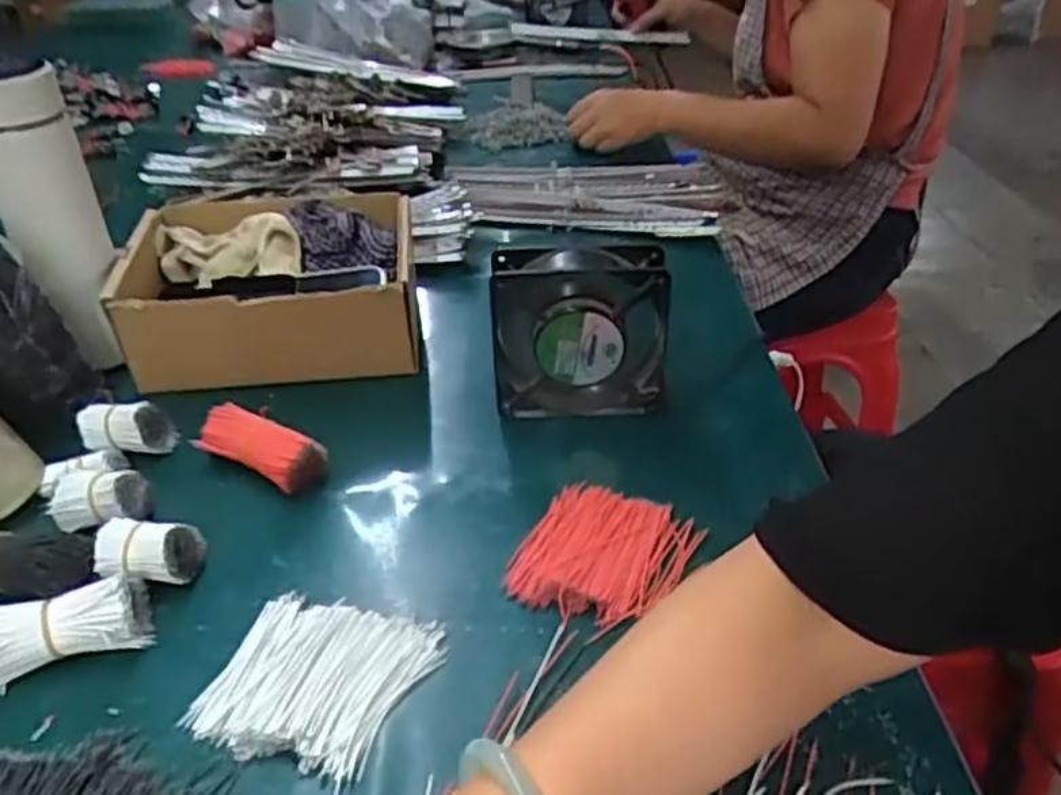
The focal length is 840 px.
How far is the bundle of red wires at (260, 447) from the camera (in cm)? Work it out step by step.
Endpoints: (205, 417), (322, 478)
Actual size: about 8.8 cm
Size in pixels = sqrt((322 - 205)^2 + (478 - 417)^2) = 132 px
Distance from the camera = focal length * actual size / size in pixels = 840 * 8.8 / 132 = 56.0 cm
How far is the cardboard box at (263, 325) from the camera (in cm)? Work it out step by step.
Endpoints: (101, 303), (415, 279)
Actual size: about 25.3 cm
Size in pixels = sqrt((415 - 101)^2 + (303 - 279)^2) = 315 px
Distance from the camera = focal length * actual size / size in pixels = 840 * 25.3 / 315 = 67.5 cm
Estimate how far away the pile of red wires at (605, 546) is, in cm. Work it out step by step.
Endpoints: (526, 536), (683, 577)
Actual size: about 9.5 cm
Size in pixels = sqrt((683 - 526)^2 + (577 - 536)^2) = 162 px
Distance from the camera = focal length * actual size / size in pixels = 840 * 9.5 / 162 = 49.3 cm
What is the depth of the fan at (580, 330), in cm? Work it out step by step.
Endpoints: (491, 330), (668, 330)
Actual size: about 12.4 cm
Size in pixels = 668 - 491 = 177 px
Distance from the camera = focal length * actual size / size in pixels = 840 * 12.4 / 177 = 58.8 cm
